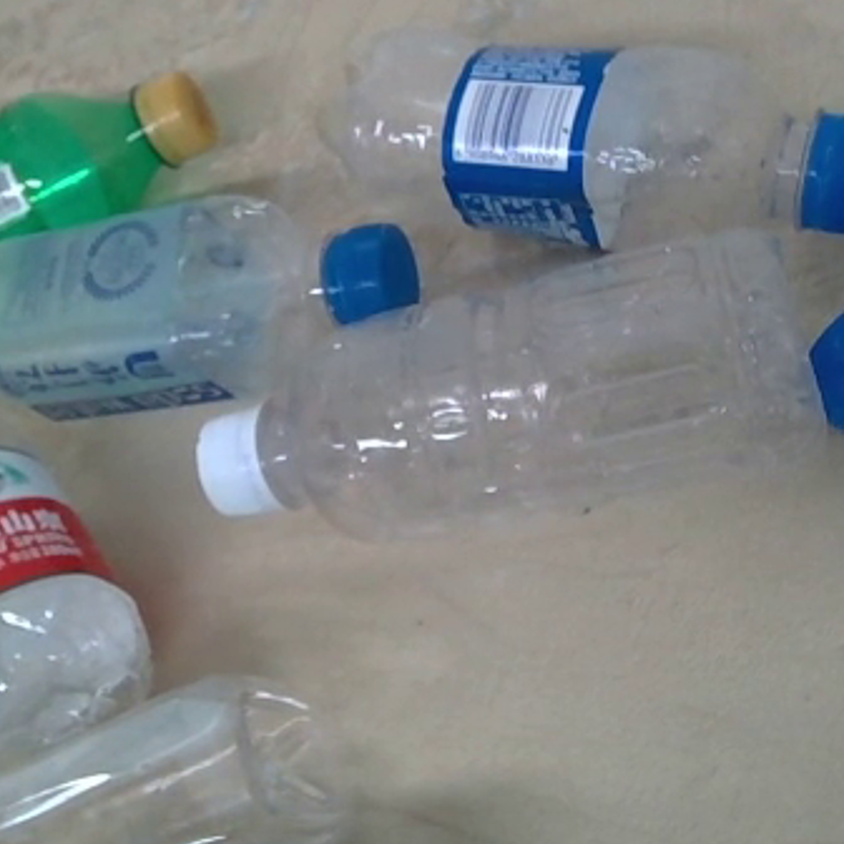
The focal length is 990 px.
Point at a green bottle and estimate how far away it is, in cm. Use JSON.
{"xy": [61, 162], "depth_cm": 34.9}
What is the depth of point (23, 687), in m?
0.254
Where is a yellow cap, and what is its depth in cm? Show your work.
Pixel: (172, 109)
Edges: (157, 79), (195, 155)
Size in pixels = √((195 − 157)² + (155 − 79)²) = 85 px
Physical size ≈ 2.9 cm
Distance from the camera = focal length × physical size ÷ size in pixels = 990 × 2.9 ÷ 85 = 33.8 cm
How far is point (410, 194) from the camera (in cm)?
30.2
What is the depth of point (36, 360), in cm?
31.6
